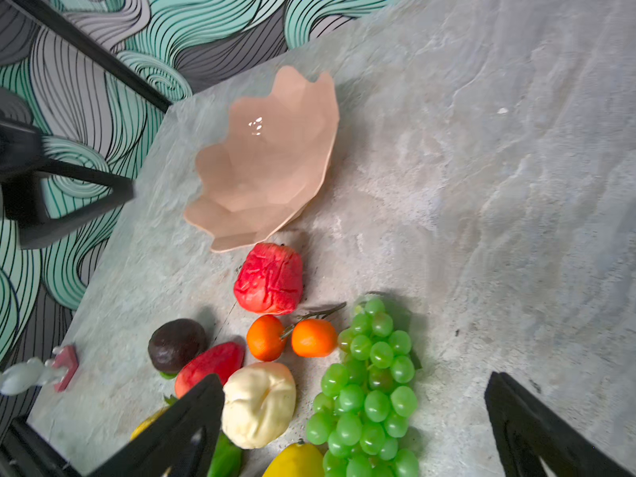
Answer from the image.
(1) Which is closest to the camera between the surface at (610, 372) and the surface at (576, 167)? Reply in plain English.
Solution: The surface at (610, 372) sits closer.
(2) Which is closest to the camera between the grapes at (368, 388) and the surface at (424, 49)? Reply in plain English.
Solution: The grapes at (368, 388) sits closer.
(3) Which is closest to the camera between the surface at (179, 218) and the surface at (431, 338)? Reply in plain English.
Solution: The surface at (431, 338) sits closer.
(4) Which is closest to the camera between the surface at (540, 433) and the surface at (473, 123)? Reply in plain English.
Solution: The surface at (540, 433) sits closer.
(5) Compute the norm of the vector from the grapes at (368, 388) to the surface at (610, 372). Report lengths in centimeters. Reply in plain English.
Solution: Around 16.2 centimetres, point to point.
